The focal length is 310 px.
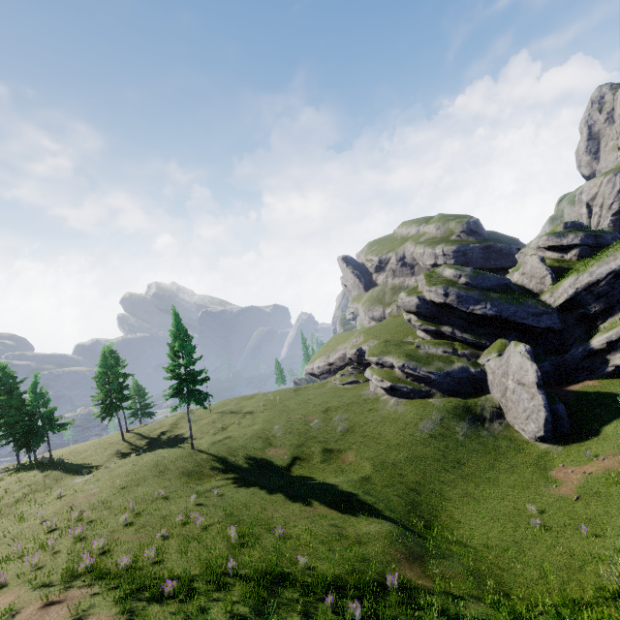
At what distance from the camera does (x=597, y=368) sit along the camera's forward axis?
31953 mm

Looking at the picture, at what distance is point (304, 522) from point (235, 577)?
693 centimetres

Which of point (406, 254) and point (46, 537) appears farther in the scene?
point (406, 254)

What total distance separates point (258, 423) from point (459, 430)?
23693mm

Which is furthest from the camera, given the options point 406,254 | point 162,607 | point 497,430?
point 406,254

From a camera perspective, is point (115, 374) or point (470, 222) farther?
point (470, 222)

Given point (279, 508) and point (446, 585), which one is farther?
point (279, 508)

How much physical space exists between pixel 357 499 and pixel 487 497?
9995 millimetres

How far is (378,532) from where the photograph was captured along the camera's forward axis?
19.1 meters

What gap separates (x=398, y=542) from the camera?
18.5 m

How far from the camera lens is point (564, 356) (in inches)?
1358

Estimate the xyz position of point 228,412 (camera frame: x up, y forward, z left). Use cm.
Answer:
(-1575, 4778, 1262)

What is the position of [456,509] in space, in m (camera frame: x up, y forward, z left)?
(-14.97, 23.31, -11.04)

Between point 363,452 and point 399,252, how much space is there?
5159cm

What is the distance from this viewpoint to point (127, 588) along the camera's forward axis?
43.2 ft

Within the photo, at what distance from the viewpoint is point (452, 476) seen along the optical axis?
26.5m

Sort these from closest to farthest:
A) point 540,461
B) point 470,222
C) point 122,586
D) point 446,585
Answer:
point 122,586 → point 446,585 → point 540,461 → point 470,222

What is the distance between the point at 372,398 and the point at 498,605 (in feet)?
87.5

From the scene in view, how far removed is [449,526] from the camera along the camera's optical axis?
21.8 meters

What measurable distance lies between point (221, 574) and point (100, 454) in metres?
34.5

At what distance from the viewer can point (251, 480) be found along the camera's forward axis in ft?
88.0

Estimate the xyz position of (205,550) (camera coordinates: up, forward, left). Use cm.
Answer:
(-1329, 1711, 575)

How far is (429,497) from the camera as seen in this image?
81.2 ft
